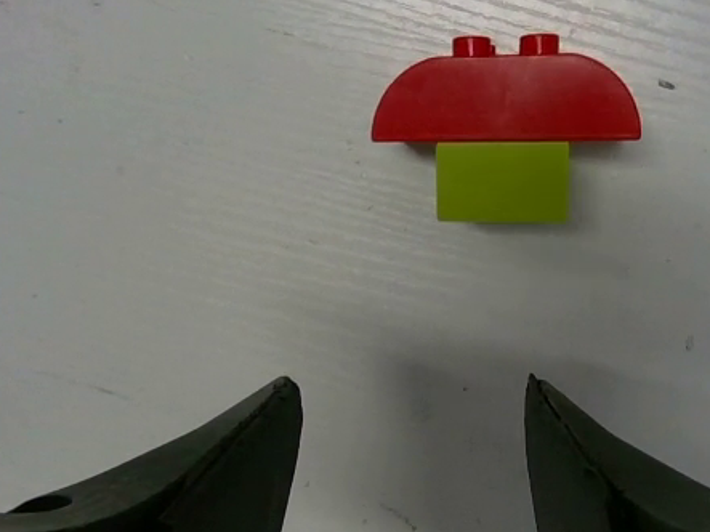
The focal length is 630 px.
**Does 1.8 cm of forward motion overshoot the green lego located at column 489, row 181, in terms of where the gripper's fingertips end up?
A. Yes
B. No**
B

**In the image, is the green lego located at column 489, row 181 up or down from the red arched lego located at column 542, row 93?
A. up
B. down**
B

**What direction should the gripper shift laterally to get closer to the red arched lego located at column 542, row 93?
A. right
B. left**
A

